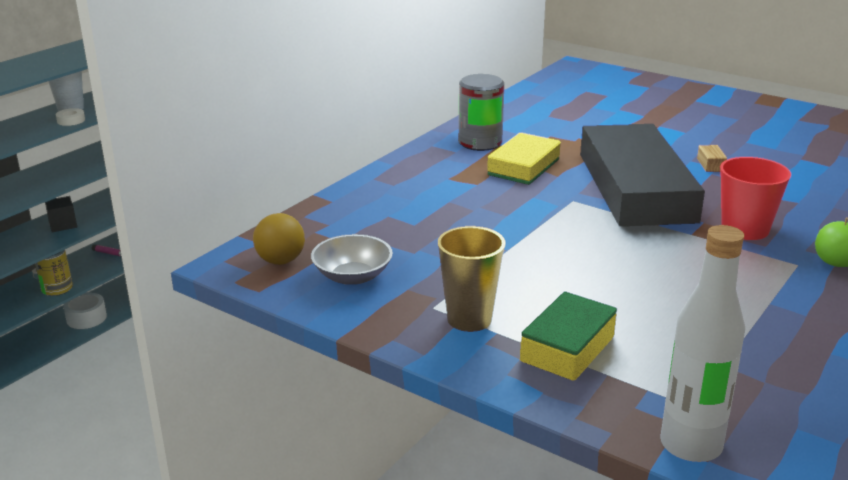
Find out if the cup @ (470,275) is farther than 47 centimeters from the camera Answer: yes
Distance between the sponge @ (568,335) and the surface at (685,186) please Answer: 40.4 centimeters
Work out how far the can @ (481,112) is from the camera's viewpoint. Answer: 153.7 centimeters
Is the bowl @ (351,258) or is the sponge @ (568,335) the farther one from the camera? Answer: the bowl
Depth order question: does the surface at (612,177) come after the surface at (616,45) going away from the camera? Answer: no
Estimate the camera's range to the surface at (686,417). Answer: 89.2 centimeters
